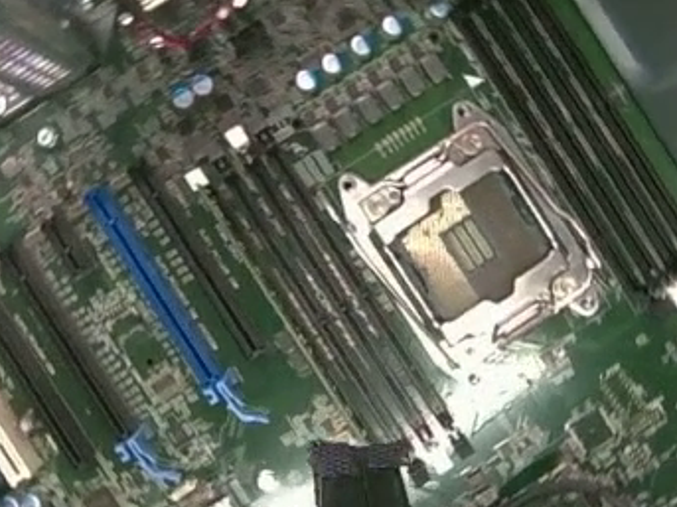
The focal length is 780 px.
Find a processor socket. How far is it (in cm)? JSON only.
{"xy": [464, 233], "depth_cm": 31.8}
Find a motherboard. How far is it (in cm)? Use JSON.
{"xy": [385, 212], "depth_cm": 31.1}
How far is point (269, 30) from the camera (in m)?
0.318
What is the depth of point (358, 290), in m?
0.312
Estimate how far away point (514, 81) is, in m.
0.320
